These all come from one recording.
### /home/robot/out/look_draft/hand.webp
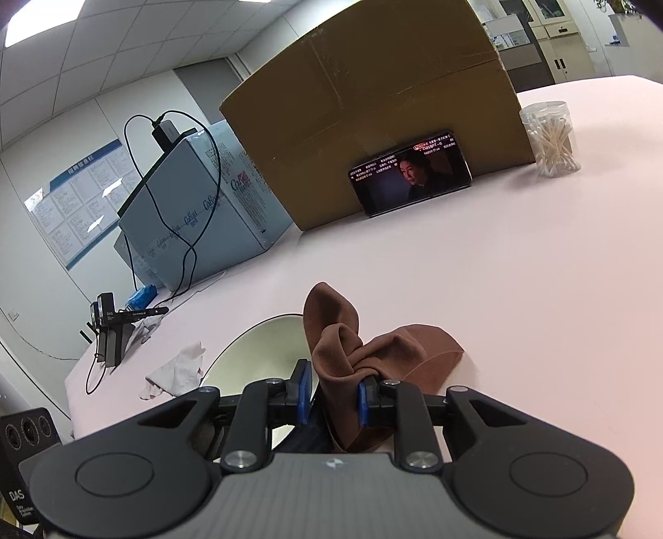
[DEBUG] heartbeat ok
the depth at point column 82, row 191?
203.1 cm
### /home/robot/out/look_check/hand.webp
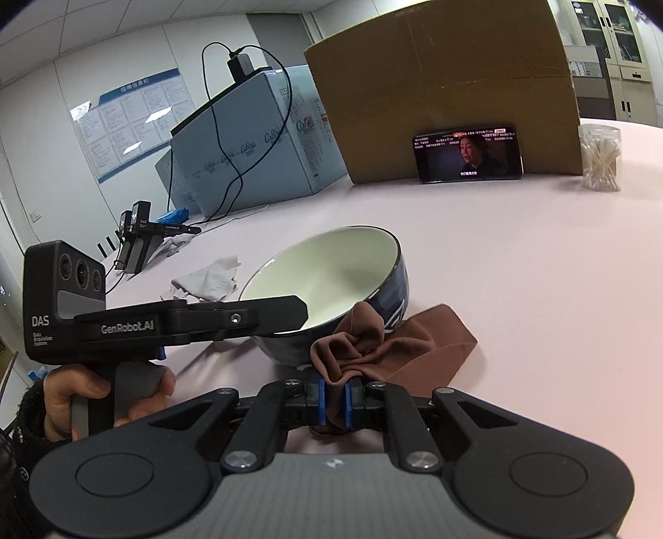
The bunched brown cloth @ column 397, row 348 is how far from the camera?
14.4 cm
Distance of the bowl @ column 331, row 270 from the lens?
23.0 cm
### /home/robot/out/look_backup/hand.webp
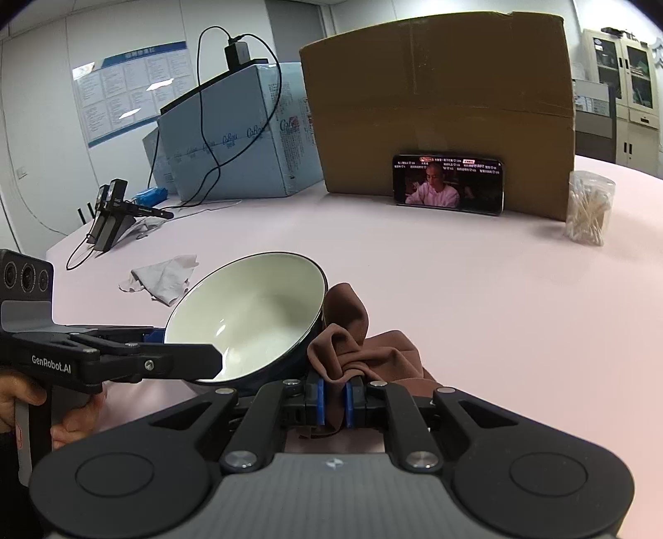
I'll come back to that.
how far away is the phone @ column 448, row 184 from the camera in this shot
38.5 cm
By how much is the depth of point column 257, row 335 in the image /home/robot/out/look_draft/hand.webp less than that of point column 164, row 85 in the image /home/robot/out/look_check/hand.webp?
197.4 cm
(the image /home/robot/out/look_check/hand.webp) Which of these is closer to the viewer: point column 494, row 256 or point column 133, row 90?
point column 494, row 256
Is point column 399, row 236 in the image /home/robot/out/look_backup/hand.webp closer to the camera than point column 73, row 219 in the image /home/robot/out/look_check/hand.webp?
yes
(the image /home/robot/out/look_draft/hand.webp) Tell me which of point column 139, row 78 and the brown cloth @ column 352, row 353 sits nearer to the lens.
the brown cloth @ column 352, row 353
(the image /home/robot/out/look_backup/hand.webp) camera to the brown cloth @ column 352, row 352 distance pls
13.4 cm
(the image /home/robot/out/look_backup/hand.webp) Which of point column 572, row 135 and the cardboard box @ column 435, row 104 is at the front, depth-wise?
point column 572, row 135
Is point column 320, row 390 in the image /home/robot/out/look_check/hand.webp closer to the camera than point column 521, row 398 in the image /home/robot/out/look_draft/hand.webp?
yes
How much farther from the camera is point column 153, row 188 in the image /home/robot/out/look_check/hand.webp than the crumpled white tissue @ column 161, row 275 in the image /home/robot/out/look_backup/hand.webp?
201.2 cm
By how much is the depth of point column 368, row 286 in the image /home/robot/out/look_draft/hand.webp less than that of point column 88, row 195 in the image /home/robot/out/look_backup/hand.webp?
157.8 cm
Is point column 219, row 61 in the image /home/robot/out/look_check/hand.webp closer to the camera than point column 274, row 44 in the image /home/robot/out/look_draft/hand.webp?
yes
